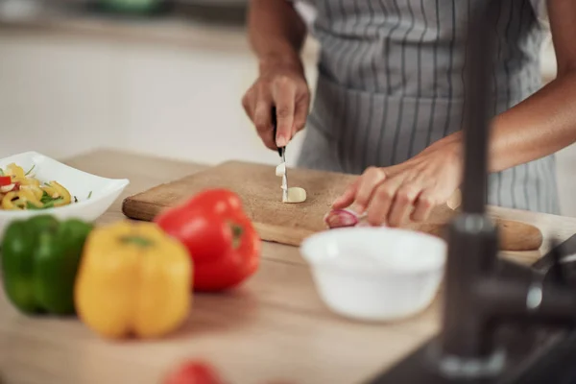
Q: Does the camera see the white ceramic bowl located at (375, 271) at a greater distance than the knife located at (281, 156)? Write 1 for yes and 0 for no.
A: 0
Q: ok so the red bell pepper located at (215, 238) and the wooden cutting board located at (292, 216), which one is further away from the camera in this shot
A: wooden cutting board
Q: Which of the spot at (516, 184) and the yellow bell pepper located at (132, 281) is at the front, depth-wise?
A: yellow bell pepper located at (132, 281)
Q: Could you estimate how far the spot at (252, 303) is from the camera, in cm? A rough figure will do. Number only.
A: 121
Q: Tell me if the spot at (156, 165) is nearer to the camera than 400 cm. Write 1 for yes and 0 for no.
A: 1
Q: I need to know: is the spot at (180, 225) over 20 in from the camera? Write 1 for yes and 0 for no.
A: 1
